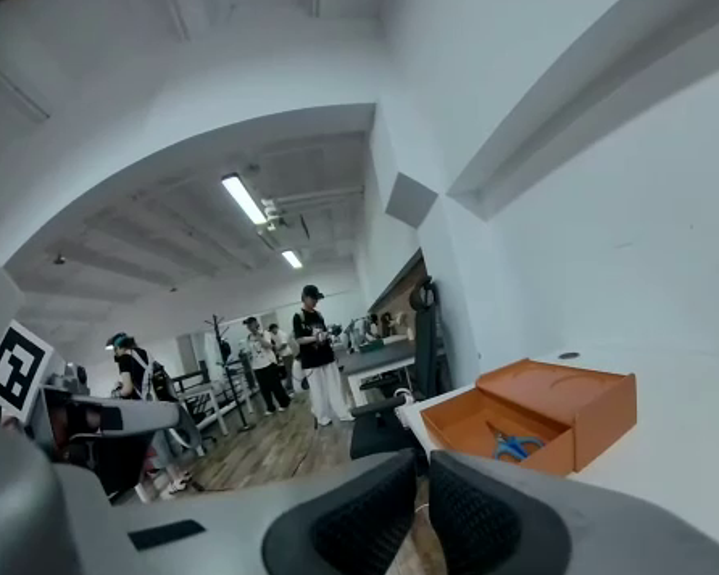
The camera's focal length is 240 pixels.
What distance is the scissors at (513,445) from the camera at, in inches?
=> 10.1 inches
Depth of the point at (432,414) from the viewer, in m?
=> 0.404 meters
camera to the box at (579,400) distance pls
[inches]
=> 8.6 inches
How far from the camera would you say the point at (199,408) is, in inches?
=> 157.4 inches
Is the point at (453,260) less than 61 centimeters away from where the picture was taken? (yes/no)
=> no
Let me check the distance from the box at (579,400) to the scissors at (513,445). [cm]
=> 11.7 centimeters
